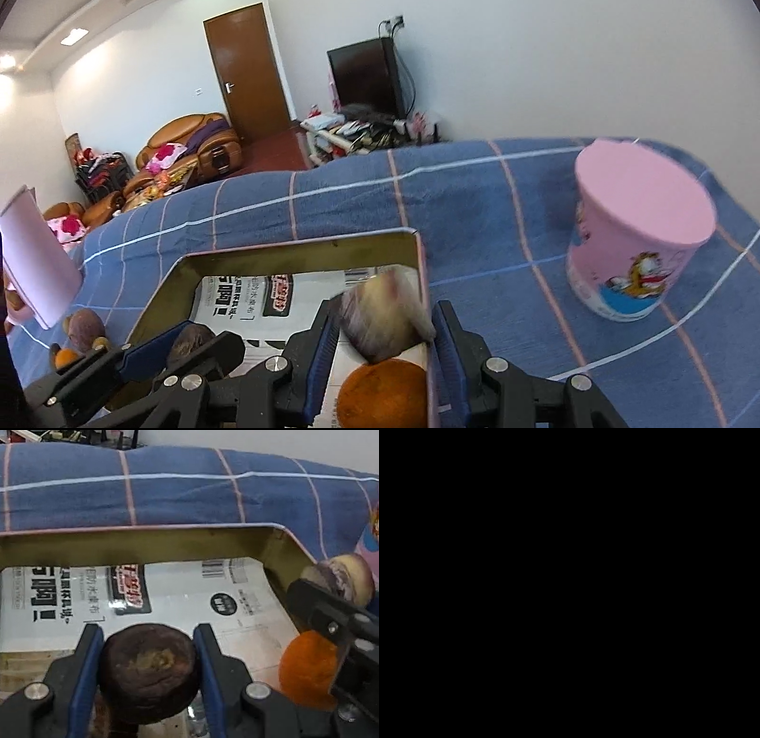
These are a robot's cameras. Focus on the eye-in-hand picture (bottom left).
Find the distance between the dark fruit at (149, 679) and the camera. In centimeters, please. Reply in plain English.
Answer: I'd estimate 9.9 cm.
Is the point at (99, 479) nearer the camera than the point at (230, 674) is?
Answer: Nope.
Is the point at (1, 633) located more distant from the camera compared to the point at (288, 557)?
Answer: Nope.
